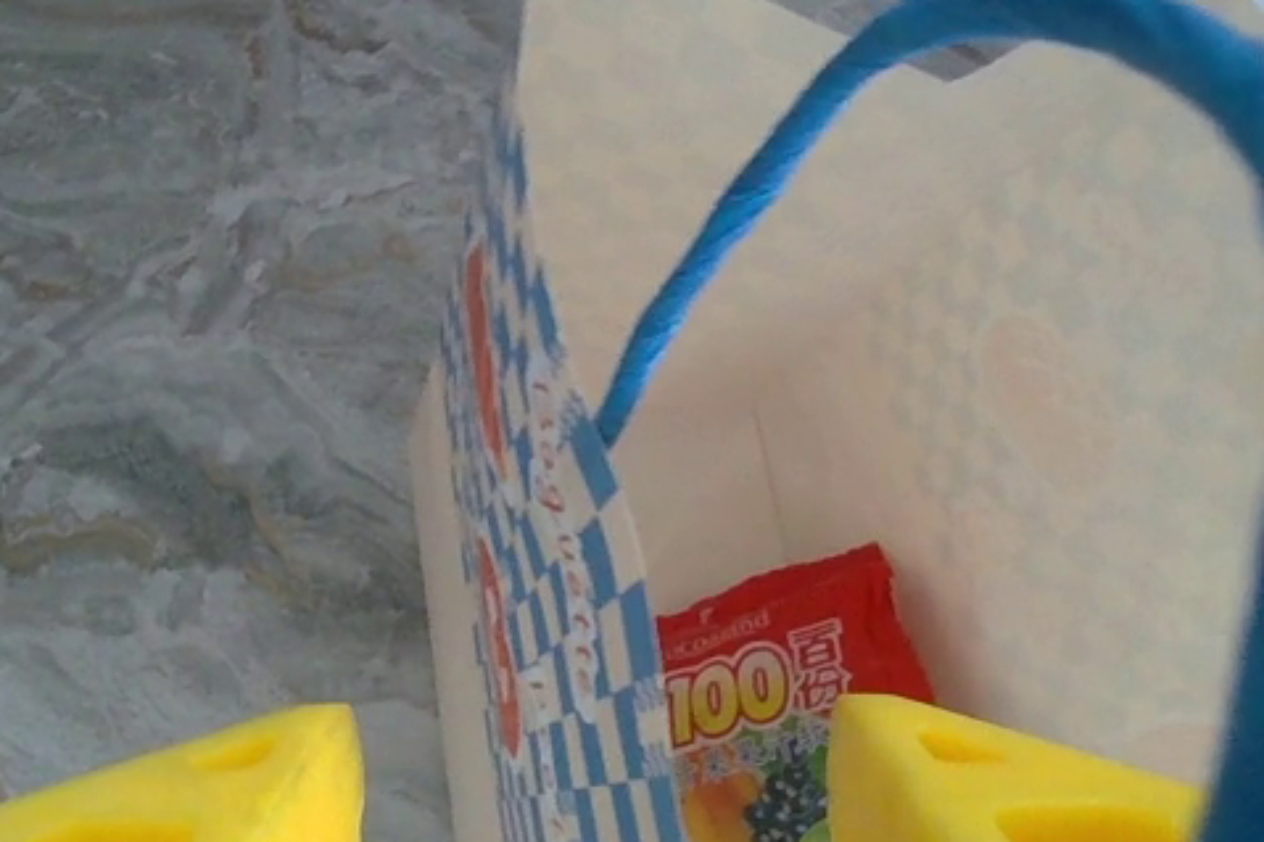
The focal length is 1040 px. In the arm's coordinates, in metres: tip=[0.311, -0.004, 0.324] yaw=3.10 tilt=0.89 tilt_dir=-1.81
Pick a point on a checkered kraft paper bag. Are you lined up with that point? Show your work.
Checkered kraft paper bag: pixel (988, 349)
Where the gripper would land if it went straight down: (395, 813)
Error right in the image ≈ 0.154 m
Error up in the image ≈ 0.123 m
Image right, in the arm's axes = (cos(yaw), sin(yaw)) = (cos(3.10), sin(3.10)) = (-0.999, 0.042)
Image up, in the arm's axes = (-sin(yaw), cos(yaw)) = (-0.042, -0.999)
Move = error right × image right + error up × image up = 0.154 × (-0.999, 0.042) + 0.123 × (-0.042, -0.999) = (-0.159, -0.116) m
Goal = tip + move = (0.311, -0.004) + (-0.159, -0.116) = (0.152, -0.120) m
Length of the move = √((-0.159)² + (-0.116)²) = 0.197 m
Lined up (within 0.02 m)? 0.197 ≥ 0.02, so no
